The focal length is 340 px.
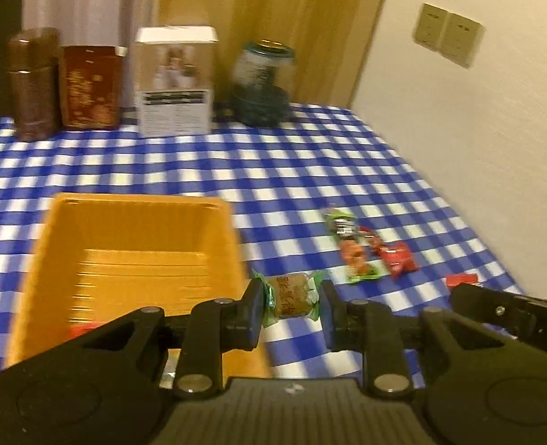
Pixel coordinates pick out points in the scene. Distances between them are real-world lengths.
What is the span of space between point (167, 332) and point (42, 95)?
0.58 meters

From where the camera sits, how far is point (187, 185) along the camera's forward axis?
48.9 centimetres

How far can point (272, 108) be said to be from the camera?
633mm

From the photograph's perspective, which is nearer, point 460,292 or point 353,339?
point 353,339

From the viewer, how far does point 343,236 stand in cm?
44.1

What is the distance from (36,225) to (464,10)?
777 millimetres

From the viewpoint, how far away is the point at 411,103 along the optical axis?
635 millimetres

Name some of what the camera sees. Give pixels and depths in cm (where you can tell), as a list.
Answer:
- white box [176, 82]: 51.5 cm
- dark glass jar [263, 82]
- clear green-edged wrapper [291, 296]
- red packet [399, 259]: 41.2 cm
- orange tray [131, 263]: 36.7 cm
- dark red tin [91, 87]: 49.5 cm

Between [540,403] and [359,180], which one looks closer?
[540,403]

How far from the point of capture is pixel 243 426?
5.1cm

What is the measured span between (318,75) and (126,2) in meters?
0.99

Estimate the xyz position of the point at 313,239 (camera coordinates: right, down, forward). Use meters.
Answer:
(0.054, 0.022, 0.451)

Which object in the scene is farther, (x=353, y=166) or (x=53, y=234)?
(x=353, y=166)

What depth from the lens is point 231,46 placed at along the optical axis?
24.72 inches

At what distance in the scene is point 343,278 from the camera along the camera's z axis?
408 mm

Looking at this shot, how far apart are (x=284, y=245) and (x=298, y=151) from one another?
0.813ft

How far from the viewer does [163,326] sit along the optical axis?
0.303ft

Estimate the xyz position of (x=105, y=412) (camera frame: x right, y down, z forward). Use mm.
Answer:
(-32, 36, 50)
